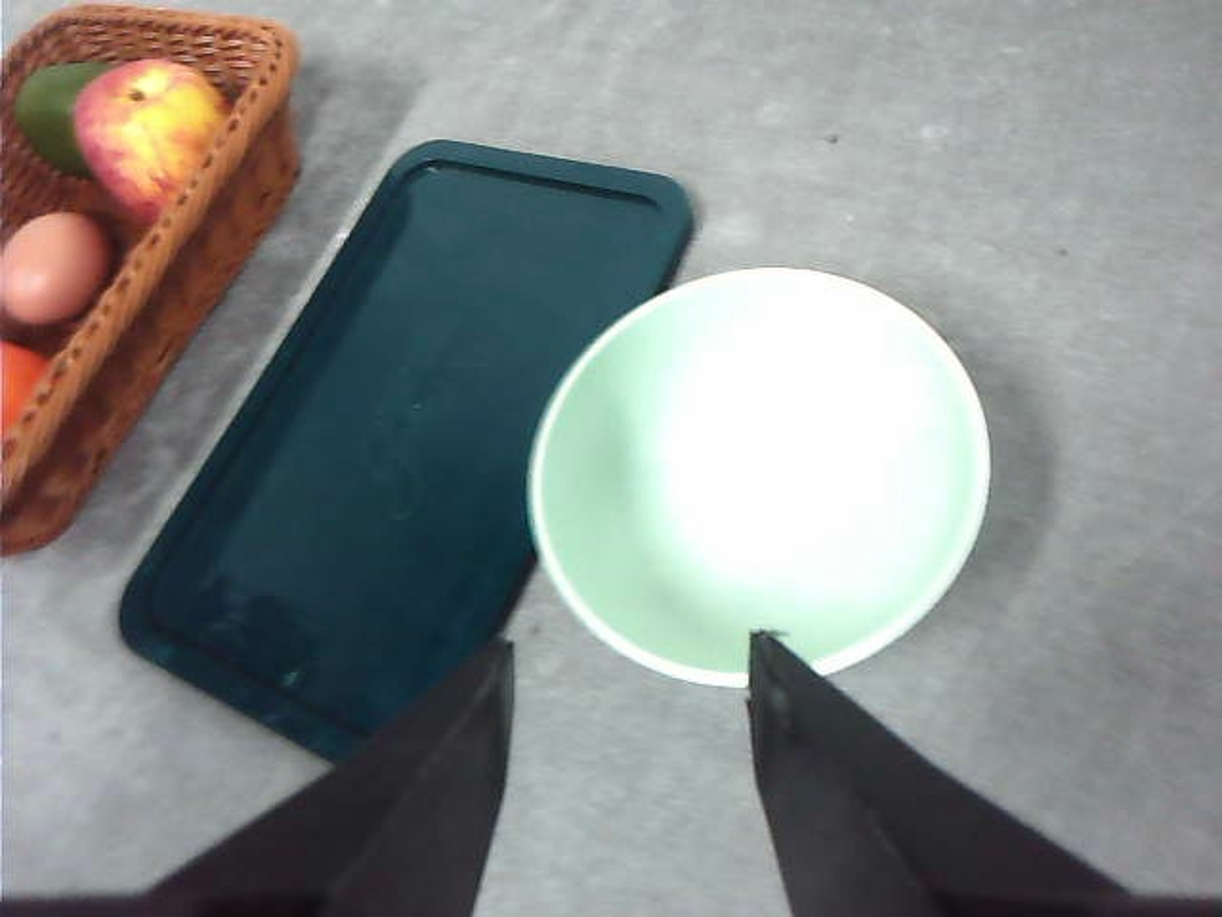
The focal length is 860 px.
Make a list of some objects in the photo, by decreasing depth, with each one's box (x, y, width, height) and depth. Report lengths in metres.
- green avocado: [15, 61, 98, 115], 0.417 m
- brown egg: [0, 212, 111, 113], 0.411 m
- brown wicker basket: [0, 6, 300, 548], 0.374 m
- orange red fruit: [0, 342, 48, 94], 0.374 m
- dark green tray: [120, 141, 571, 617], 0.348 m
- light green plate: [529, 267, 460, 419], 0.319 m

